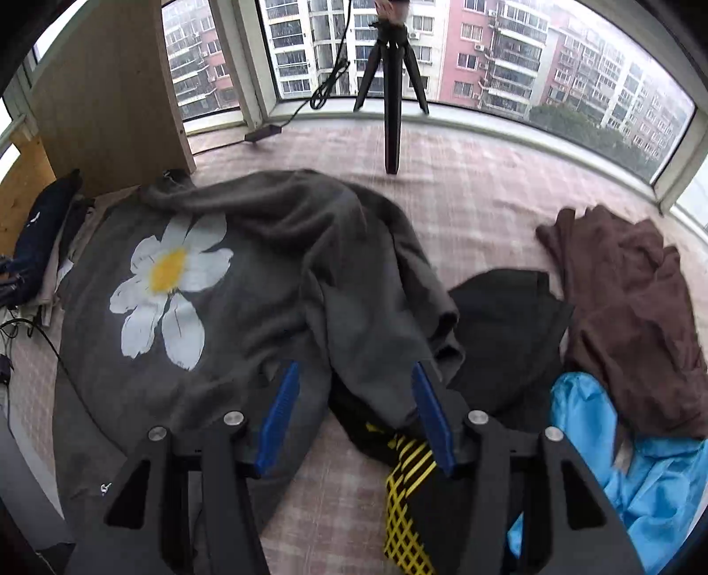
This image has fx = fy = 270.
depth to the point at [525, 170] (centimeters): 27
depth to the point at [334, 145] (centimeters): 34
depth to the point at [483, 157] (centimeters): 29
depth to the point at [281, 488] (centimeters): 15
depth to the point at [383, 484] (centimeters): 15
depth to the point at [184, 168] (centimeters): 32
